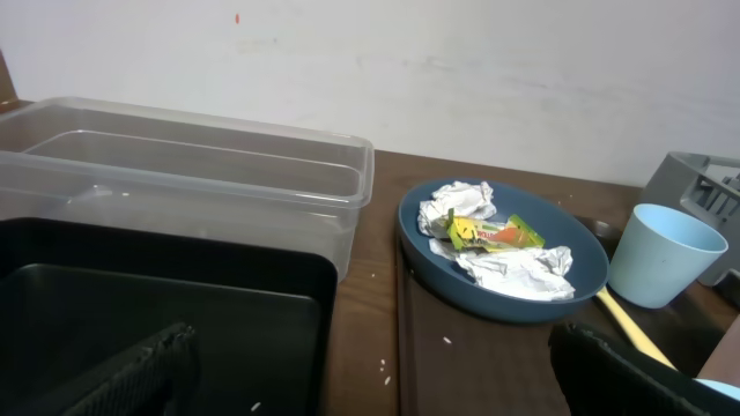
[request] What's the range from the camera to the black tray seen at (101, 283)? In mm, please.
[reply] Depth: 304 mm.
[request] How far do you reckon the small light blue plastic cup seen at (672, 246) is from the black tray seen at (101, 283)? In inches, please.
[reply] 19.2 in or so.
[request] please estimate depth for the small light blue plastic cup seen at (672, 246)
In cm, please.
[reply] Roughly 32.7 cm.
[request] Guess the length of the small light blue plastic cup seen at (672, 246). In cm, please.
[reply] My estimate is 10.1 cm.
